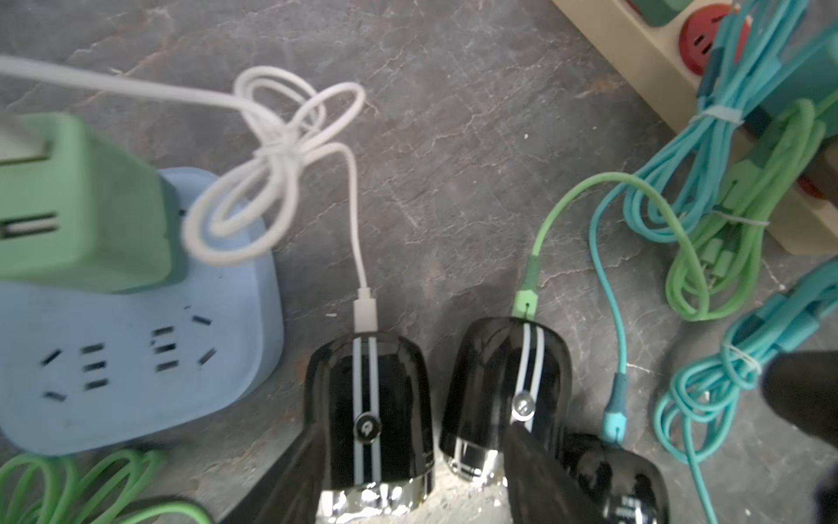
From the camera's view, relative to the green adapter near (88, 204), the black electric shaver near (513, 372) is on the right.
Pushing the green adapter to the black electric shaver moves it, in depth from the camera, farther
